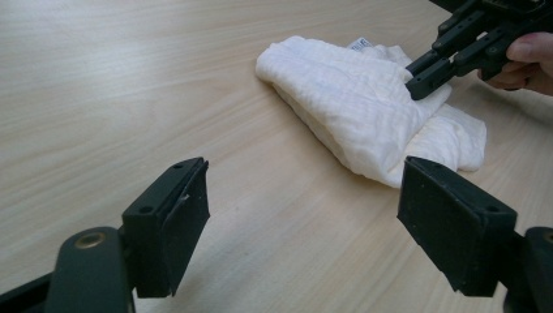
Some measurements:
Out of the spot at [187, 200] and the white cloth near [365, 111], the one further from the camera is the white cloth near [365, 111].
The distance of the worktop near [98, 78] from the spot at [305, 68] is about 0.145 m.
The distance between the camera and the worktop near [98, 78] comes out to 0.186 m.
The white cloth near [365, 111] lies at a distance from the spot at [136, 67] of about 0.165 m.
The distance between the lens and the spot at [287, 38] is 0.287 m.
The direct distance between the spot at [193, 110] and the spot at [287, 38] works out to 0.148 m.
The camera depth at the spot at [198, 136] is 0.177 m.
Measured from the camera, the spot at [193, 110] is 0.190 m away.
